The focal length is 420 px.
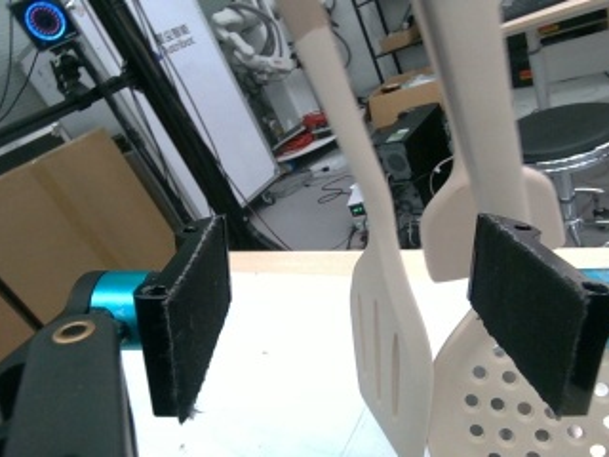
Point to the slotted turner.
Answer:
[391,334]

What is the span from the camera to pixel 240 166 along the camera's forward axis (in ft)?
8.295

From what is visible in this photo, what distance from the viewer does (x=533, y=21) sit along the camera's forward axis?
47.28 inches

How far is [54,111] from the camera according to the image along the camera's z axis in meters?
1.215

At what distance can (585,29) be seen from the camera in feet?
4.898

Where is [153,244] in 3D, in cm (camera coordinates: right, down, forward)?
(-77.6, 8.3, 213.0)

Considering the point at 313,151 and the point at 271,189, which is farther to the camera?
the point at 313,151

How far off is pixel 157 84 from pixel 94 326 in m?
1.498

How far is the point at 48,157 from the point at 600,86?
2.639m

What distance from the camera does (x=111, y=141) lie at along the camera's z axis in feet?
6.607

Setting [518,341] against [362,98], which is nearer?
[518,341]

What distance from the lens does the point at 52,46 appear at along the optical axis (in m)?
1.145

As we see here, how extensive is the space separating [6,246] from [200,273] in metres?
2.013

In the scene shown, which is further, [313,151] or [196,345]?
[313,151]

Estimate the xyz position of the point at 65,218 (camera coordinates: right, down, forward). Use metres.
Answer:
(-1.065, -0.047, 1.848)

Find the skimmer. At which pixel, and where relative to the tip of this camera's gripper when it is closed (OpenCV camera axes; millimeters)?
[495, 400], offset (74, 69, 68)

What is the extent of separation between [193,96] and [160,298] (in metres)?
2.357

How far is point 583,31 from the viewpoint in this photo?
149.5 centimetres

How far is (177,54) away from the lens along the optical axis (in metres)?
2.170
